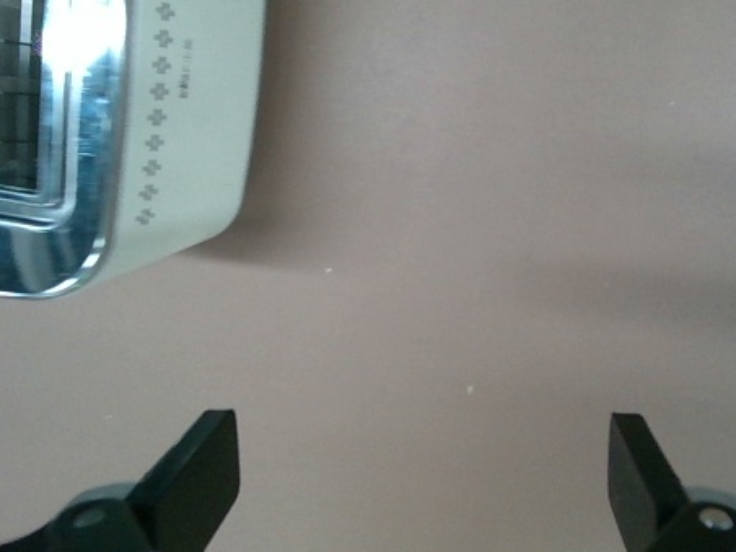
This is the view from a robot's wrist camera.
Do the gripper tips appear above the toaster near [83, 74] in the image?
no

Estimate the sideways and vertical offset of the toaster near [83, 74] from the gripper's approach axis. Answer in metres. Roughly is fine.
left: 0.16, up: 0.11

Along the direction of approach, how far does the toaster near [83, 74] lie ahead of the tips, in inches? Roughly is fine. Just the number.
5

